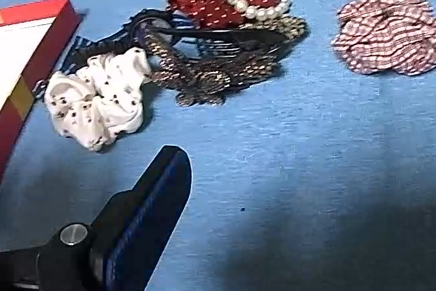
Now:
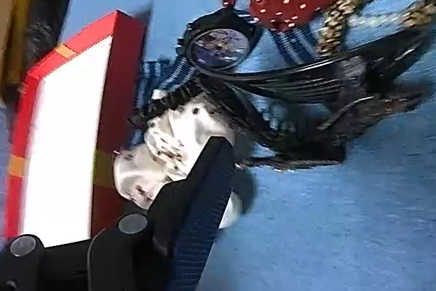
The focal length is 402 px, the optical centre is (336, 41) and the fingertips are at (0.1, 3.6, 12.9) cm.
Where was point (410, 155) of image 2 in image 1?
[265, 102]
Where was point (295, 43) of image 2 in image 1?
[204, 43]
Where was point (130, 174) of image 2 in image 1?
[59, 85]
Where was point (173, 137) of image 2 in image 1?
[104, 71]
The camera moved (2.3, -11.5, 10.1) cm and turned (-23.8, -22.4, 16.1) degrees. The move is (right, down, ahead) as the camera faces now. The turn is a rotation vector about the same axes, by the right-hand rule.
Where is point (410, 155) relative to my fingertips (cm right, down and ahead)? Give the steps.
In image 1: (265, 102)
Lens distortion: small
With the camera's turn undone = (265, 102) rotated by (23.8, 22.4, -16.1) degrees = (421, -73)
Disparity in y = -73 - 155 = -228 px
Pixels from centre = -73 - 41 = -114 px
Depth = (focal length × move down - pixels from centre × move ahead) / disparity = (402 × (-11.5) - (-114) × 10.1) / (-228) = (-4623 - (-1151.4)) / (-228) = -3471.6 / (-228) = 15.2 cm
Right of the camera ≈ 2.9 cm
Down from the camera ≈ 4.5 cm
From the fingertips = (right, down, depth) - fingertips = (2.9, 4.5, 15.2) - (0.1, 3.6, 12.9) = (2.8, 0.9, 2.3) cm
Is that point where the fingertips would close? no
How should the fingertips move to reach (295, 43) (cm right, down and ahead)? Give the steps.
In image 1: (204, 43)
Lens distortion: small
With the camera's turn undone = (204, 43) rotated by (23.8, 22.4, -16.1) degrees = (344, -113)
Disparity in y = -113 - 43 = -156 px
Pixels from centre = -113 - 41 = -154 px
Depth = (focal length × move down - pixels from centre × move ahead) / disparity = (402 × (-11.5) - (-154) × 10.1) / (-156) = (-4623 - (-1555.4)) / (-156) = -3067.6 / (-156) = 19.7 cm
Right of the camera = (x - centre x) × depth / focal length = (295 - 336) × 19.7 / 402 = -2.0 cm
Down from the camera = (y - centre y) × depth / focal length = (43 - 41) × 19.7 / 402 = 0.1 cm
From the fingertips = (right, down, depth) - fingertips = (-2.0, 0.1, 19.7) - (0.1, 3.6, 12.9) = (-2.1, -3.5, 6.8) cm
Is that point where the fingertips would close? no
